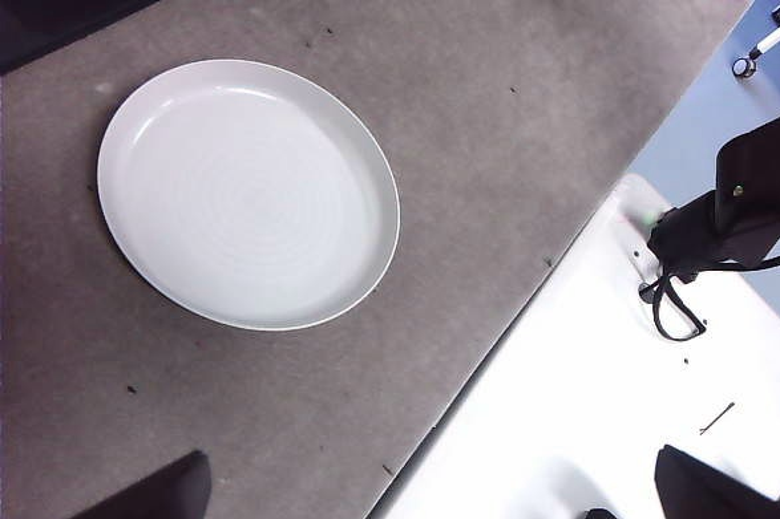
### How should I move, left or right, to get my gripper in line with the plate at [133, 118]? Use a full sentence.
The lateral correction needed for the plate at [133, 118] is to the left.

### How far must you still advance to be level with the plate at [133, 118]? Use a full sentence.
The axial distance from the jaws to the plate at [133, 118] is 11.1 inches.

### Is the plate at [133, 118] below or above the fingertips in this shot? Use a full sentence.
The plate at [133, 118] appears above the fingertips in the shot.

